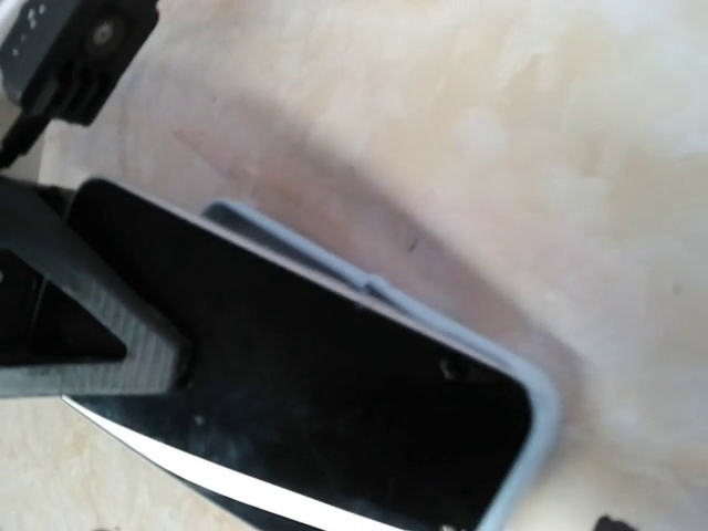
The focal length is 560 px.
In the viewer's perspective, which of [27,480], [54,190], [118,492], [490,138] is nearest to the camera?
[490,138]

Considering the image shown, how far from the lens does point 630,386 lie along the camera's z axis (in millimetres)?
121

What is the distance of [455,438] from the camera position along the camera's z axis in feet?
0.419

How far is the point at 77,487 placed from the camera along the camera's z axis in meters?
0.269

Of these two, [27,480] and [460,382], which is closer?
[460,382]

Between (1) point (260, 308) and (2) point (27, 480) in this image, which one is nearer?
(1) point (260, 308)

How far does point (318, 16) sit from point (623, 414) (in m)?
0.172

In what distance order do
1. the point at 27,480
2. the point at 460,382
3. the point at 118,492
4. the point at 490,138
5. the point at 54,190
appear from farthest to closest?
the point at 27,480
the point at 118,492
the point at 54,190
the point at 490,138
the point at 460,382

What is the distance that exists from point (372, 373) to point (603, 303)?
58 mm

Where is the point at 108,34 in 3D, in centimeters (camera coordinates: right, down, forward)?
(-7.6, -7.3, 16.4)

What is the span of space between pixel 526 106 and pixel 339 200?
0.220 ft

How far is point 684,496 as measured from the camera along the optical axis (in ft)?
0.359

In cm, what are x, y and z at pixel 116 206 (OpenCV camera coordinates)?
(-6.6, -1.7, 15.4)

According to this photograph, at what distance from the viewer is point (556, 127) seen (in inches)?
5.57

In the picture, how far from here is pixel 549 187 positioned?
0.463ft

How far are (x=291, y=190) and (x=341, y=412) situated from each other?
3.57 inches

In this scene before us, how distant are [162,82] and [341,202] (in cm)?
14.5

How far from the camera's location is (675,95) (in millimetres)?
123

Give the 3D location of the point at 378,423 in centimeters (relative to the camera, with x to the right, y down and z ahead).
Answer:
(0.7, 3.8, 13.3)

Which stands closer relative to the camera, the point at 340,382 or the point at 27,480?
the point at 340,382

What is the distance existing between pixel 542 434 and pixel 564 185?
0.062 m

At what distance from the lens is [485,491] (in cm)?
12.6

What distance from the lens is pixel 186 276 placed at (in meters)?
0.148
